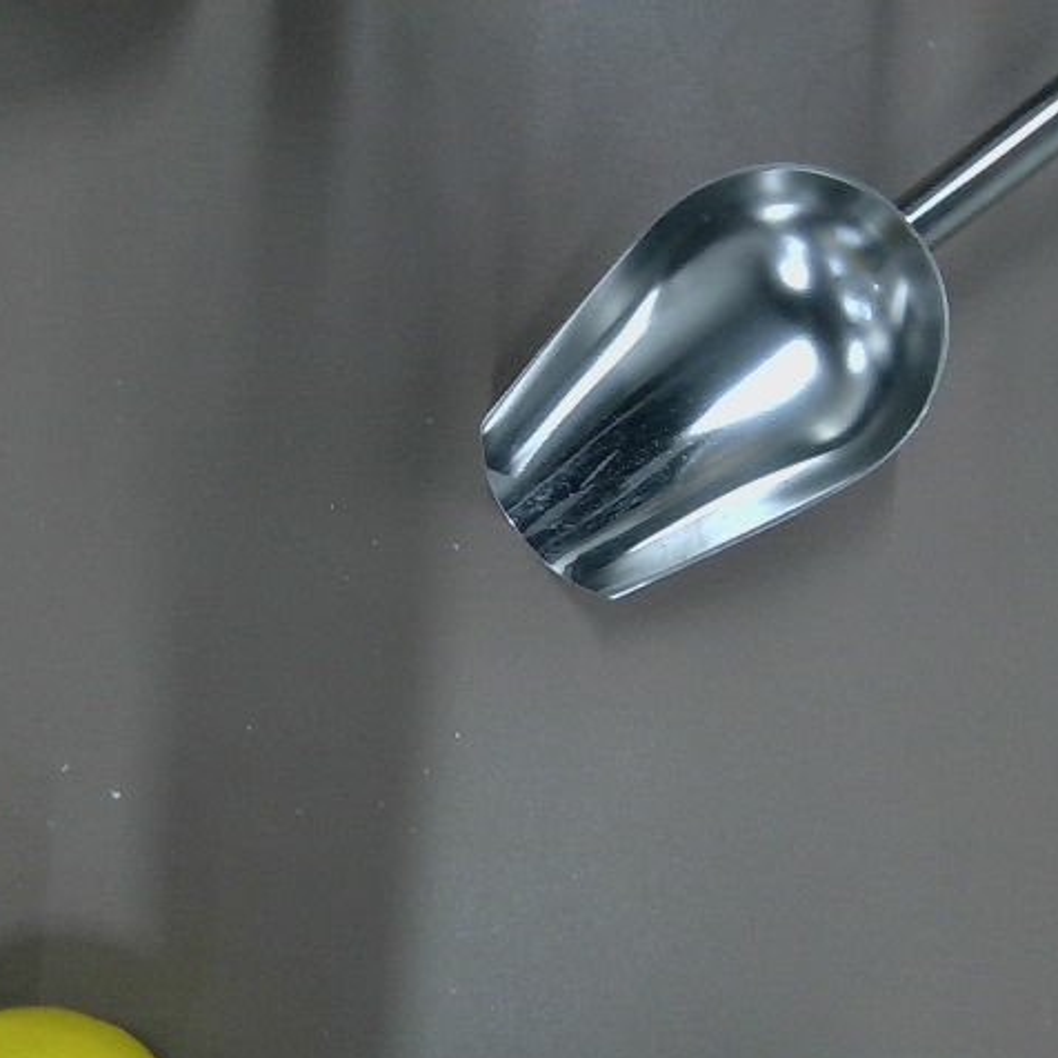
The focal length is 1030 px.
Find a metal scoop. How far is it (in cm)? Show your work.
Pixel: (723, 378)
Edge pixels: (754, 167), (945, 357)
Span in pixels = √((945 − 754)² + (357 − 167)²) = 269 px
Actual span ≈ 7.9 cm
Depth = focal length × actual span ÷ span in pixels = 1030 × 7.9 ÷ 269 = 30.2 cm
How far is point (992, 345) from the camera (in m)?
0.338
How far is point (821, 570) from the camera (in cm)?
34.1
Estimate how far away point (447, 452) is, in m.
0.344
